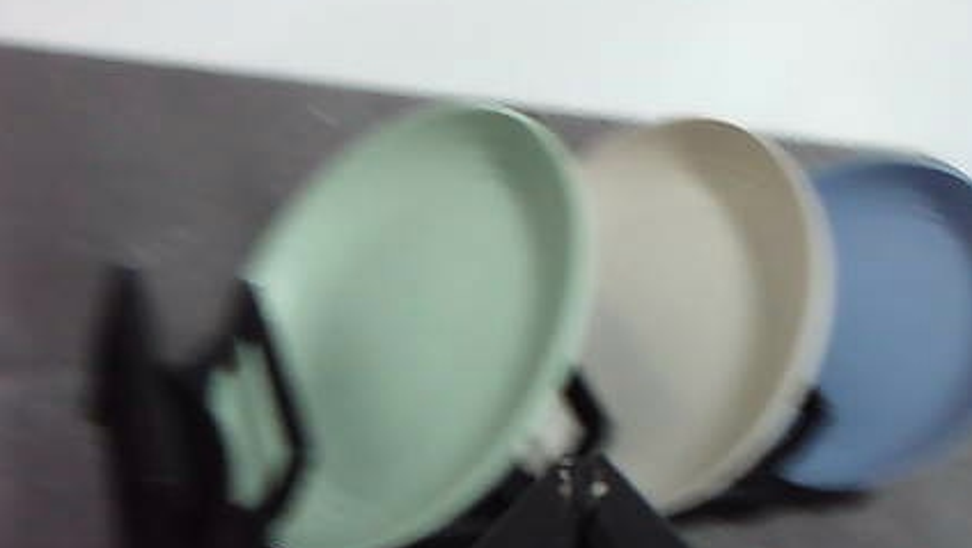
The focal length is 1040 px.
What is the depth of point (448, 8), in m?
0.815
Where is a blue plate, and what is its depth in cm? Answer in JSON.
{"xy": [938, 292], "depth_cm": 56.6}
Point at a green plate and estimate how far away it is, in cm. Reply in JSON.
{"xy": [418, 278], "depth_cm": 46.3}
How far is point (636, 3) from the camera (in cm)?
88.7
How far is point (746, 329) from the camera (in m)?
0.465
